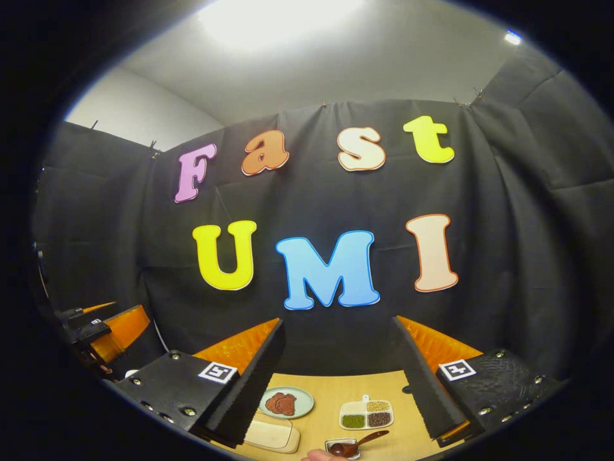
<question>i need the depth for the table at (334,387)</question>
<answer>524 millimetres</answer>
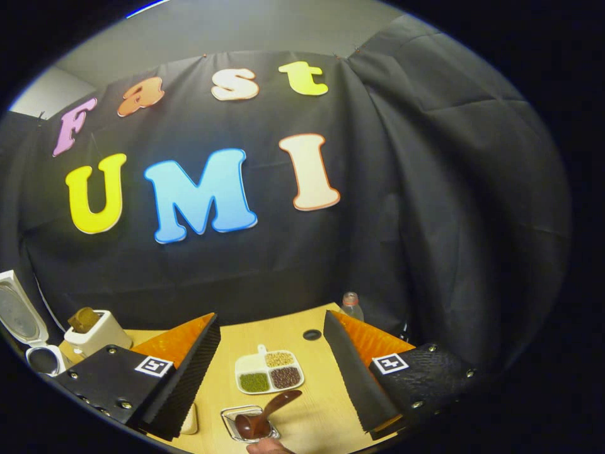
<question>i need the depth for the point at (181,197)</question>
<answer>515 millimetres</answer>
